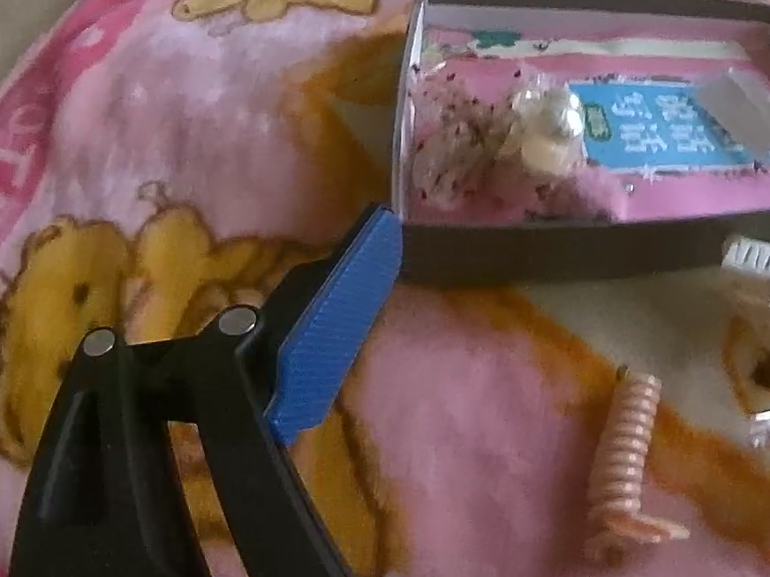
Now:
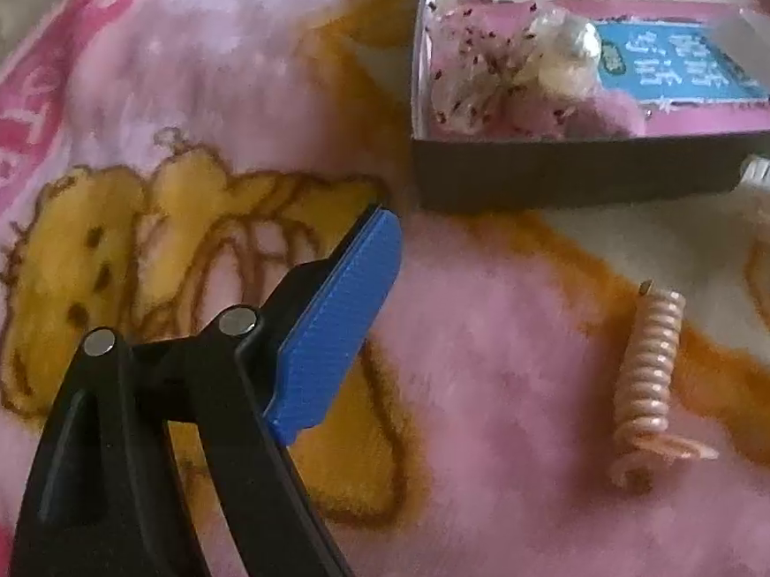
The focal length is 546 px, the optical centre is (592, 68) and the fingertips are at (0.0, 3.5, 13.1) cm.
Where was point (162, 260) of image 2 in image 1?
[147, 325]
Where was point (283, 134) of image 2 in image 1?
[265, 197]
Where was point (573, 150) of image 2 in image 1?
[554, 232]
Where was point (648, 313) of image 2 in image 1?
[625, 398]
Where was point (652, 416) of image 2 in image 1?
[626, 497]
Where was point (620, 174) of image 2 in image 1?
[601, 255]
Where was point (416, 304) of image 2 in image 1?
[397, 380]
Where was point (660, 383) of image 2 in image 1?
[635, 465]
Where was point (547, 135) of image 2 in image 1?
[529, 210]
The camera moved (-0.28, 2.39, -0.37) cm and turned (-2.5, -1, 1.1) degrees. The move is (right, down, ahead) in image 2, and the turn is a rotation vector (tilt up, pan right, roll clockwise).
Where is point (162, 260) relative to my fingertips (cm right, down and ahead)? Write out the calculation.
Same point in image 1: (147, 325)
Lens distortion: too large to triangulate
Estimated depth ≈ 15.6 cm
Right of the camera ≈ -17.1 cm
Down from the camera ≈ 7.7 cm
From the fingertips = (right, down, depth) − fingertips = (-17.1, 7.7, 15.6) − (0.0, 3.5, 13.1) = (-17.1, 4.2, 2.5) cm
Between the fingers? no
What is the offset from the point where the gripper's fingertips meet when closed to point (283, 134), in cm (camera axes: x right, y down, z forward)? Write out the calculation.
Same point in image 1: (265, 197)
Lens distortion: too large to triangulate
Estimated depth ≈ 23.5 cm
Right of the camera ≈ -15.2 cm
Down from the camera ≈ 3.2 cm
From the fingertips = (right, down, depth) − fingertips = (-15.2, 3.2, 23.5) − (0.0, 3.5, 13.1) = (-15.2, -0.3, 10.4) cm
Between the fingers? no
